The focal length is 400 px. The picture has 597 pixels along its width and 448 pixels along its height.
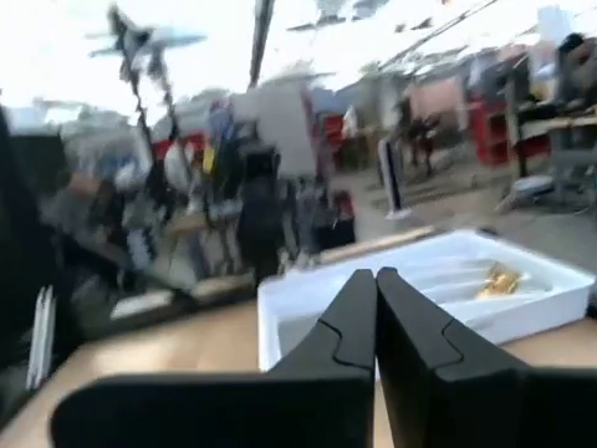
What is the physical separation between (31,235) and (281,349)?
47.2cm

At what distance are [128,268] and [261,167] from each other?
0.312 metres

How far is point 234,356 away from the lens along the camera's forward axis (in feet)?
1.880

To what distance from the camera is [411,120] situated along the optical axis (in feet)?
16.815

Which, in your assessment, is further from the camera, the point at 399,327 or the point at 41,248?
the point at 41,248

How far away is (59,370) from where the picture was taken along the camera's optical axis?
679 millimetres

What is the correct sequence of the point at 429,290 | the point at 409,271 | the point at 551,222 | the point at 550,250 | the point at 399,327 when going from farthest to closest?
the point at 551,222 → the point at 550,250 → the point at 409,271 → the point at 429,290 → the point at 399,327

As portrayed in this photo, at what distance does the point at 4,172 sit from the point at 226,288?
0.408 metres

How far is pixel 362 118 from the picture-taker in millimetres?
5154

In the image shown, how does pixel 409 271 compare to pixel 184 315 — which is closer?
pixel 409 271

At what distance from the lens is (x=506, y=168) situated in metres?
4.571

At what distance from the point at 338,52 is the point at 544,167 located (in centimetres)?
274.2

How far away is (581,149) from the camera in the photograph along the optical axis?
3.212 meters

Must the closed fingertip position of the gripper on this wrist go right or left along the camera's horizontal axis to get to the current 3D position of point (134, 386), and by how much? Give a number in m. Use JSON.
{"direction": "left", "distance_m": 0.034}

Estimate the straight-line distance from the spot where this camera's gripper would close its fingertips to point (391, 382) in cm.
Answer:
3.1

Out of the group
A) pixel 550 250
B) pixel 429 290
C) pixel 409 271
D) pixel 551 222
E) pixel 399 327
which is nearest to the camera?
pixel 399 327

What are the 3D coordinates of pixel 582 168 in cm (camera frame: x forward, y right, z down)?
(335.8, 251.5, -49.1)

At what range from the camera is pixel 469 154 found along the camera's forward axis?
5022 mm

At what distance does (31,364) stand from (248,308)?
0.339m

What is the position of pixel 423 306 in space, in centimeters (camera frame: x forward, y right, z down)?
(7.9, 2.5, 1.7)

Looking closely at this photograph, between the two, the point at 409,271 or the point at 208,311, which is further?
the point at 208,311

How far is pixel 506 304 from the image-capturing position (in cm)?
45.6

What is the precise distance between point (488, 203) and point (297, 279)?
399.5 centimetres

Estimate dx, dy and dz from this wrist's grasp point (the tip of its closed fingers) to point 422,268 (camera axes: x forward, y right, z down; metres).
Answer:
(0.535, 0.181, 0.054)

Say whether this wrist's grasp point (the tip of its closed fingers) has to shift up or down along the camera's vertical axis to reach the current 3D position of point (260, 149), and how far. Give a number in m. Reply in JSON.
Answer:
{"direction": "up", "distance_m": 0.126}

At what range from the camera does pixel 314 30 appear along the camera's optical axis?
4870 millimetres

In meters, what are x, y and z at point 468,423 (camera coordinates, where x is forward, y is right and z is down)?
(0.046, 0.020, 0.024)
